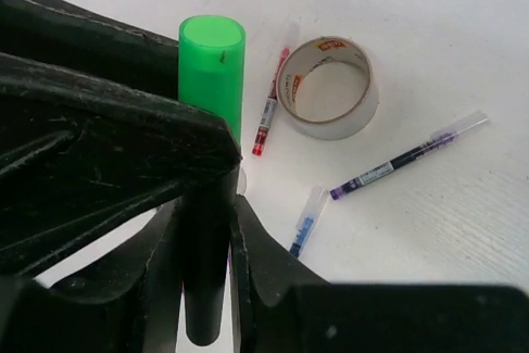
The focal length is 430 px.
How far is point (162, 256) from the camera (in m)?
0.090
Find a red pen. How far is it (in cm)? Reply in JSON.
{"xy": [293, 32], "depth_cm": 44.5}
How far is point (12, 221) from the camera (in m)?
0.093
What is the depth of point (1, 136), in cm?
8.2
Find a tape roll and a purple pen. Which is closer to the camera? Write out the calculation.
Tape roll: pixel (327, 49), depth ~ 39.4 cm
Purple pen: pixel (450, 135), depth ~ 35.1 cm
Compare the depths: 35.1 < 39.4
Answer: purple pen
